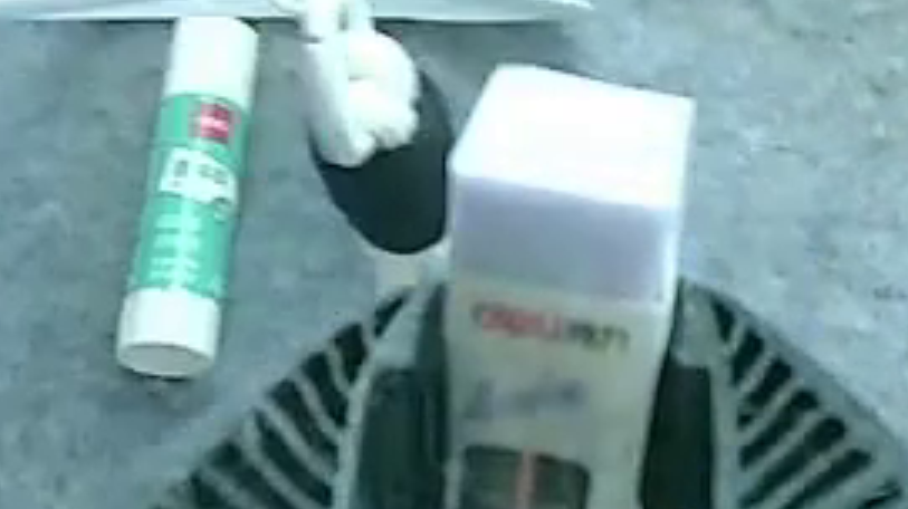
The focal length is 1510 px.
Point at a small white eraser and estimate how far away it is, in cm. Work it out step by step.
Location: (571, 162)
Edges: (449, 409), (646, 429)
Size in the image = √((646 − 449)² + (429 − 409)²) = 198 px
Real size ≈ 1.6 cm
Distance from the camera = focal length × real size ÷ size in the image = 1510 × 1.6 ÷ 198 = 12.2 cm
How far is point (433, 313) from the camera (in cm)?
12.2
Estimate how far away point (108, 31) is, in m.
0.369
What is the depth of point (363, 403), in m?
0.109
